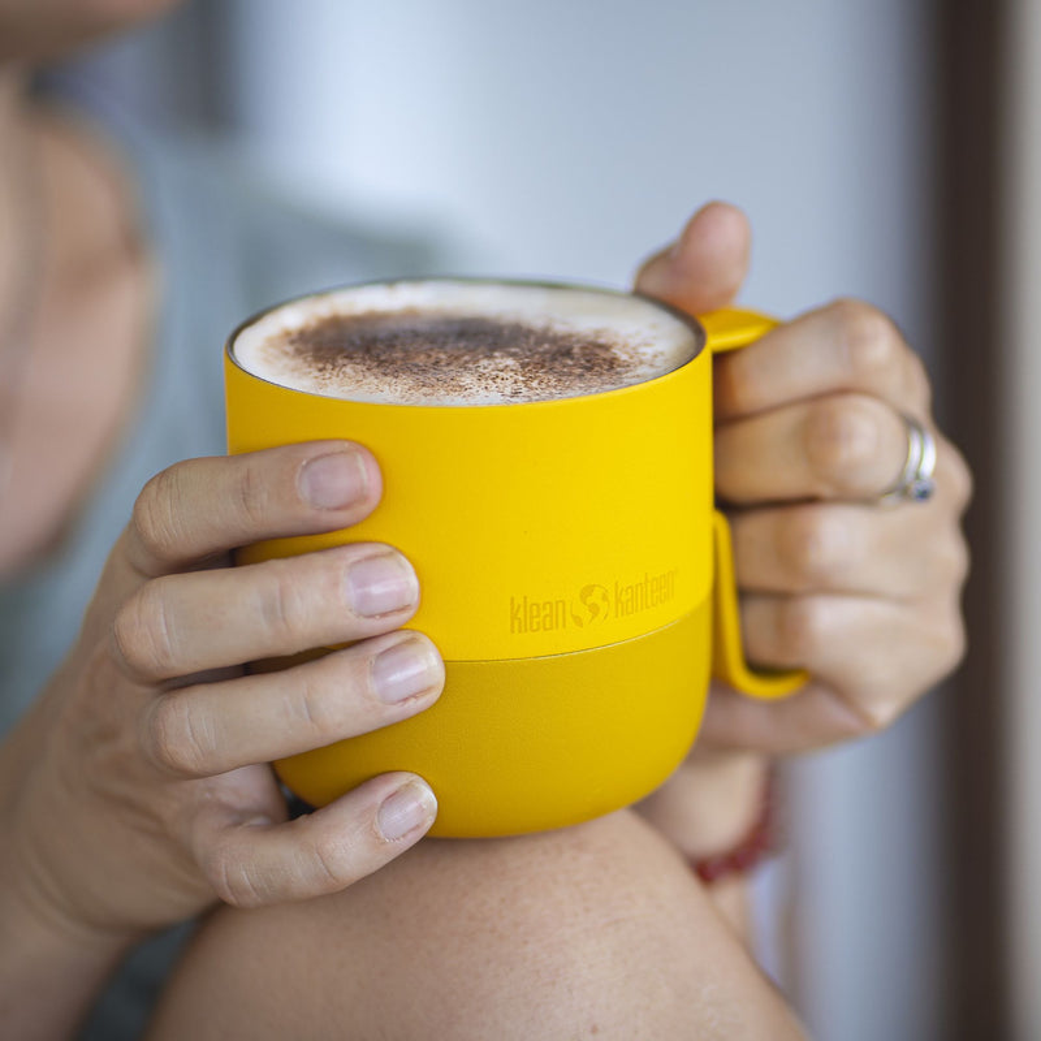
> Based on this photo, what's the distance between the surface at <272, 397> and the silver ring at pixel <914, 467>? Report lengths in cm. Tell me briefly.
14.3 cm or so.
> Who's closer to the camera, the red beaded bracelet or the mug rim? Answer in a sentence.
It looks like the mug rim is nearer.
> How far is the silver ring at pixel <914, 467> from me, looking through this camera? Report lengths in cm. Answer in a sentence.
It's 35.7 cm away.
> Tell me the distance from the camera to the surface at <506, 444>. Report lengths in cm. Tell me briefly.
Around 26.9 cm.
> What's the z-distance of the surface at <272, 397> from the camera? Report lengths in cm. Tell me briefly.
About 27.6 cm.
